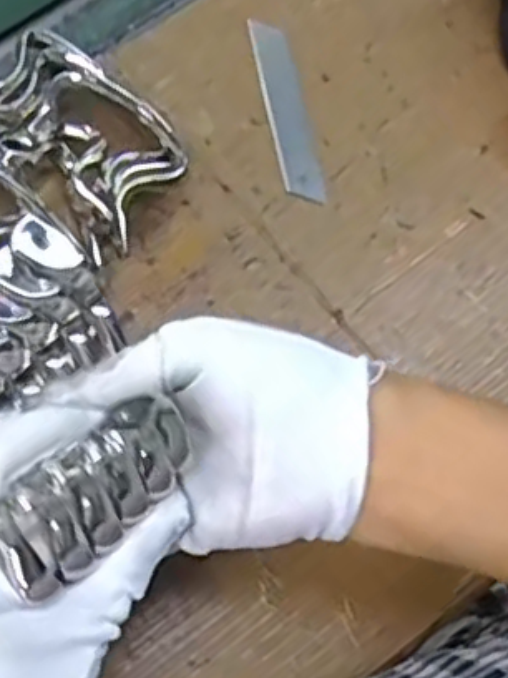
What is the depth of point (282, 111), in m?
0.467
